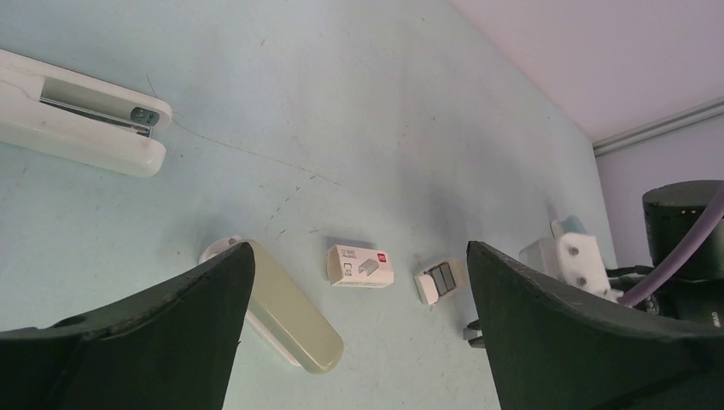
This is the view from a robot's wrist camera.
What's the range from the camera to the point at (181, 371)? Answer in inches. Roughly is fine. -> 4 in.
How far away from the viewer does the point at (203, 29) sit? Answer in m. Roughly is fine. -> 0.29 m.
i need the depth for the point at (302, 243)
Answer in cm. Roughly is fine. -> 29 cm.
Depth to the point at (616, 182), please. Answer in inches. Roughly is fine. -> 33 in.
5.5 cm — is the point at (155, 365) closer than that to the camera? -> No.
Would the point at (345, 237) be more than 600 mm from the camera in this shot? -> No.
